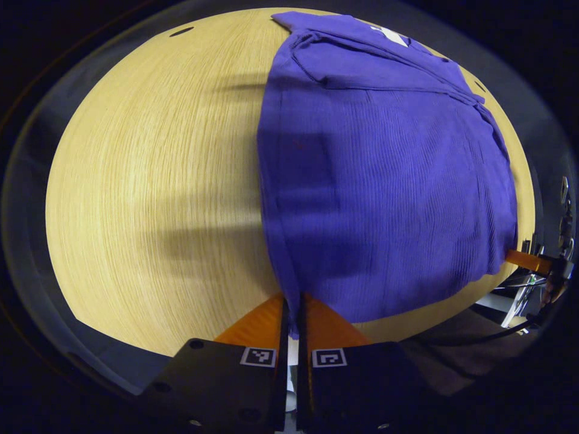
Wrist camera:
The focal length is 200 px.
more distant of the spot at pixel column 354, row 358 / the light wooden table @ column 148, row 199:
The light wooden table @ column 148, row 199.
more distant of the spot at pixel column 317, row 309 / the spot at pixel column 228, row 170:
The spot at pixel column 228, row 170.
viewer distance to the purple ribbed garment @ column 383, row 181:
146 mm.
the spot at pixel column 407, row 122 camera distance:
151 mm.
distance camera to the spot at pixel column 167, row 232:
138 mm.
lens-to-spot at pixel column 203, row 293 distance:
139 mm.
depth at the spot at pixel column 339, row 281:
146 mm.
